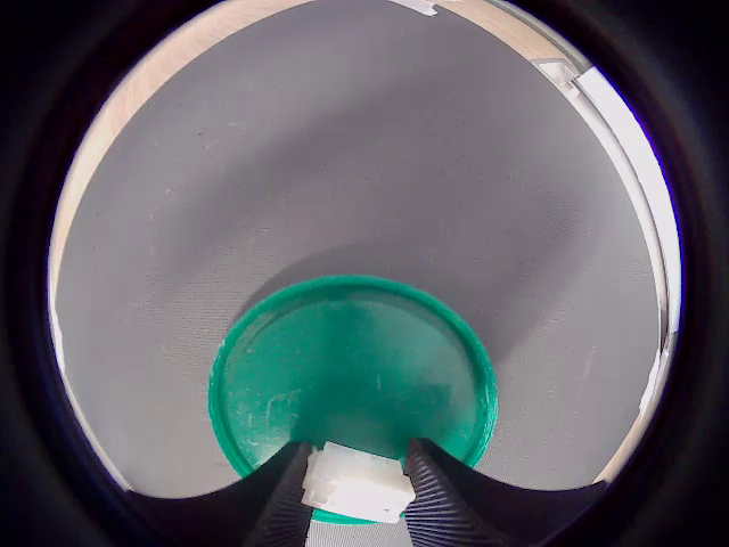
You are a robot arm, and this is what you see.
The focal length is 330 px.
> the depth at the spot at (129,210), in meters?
Roughly 0.081 m from the viewpoint.
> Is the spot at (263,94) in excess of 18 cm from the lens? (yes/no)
No.
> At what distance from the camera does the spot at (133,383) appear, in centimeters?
The spot at (133,383) sits about 7.8 cm away.
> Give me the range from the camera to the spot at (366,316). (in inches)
Its depth is about 3.3 in.
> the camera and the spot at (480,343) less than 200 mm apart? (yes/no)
Yes.
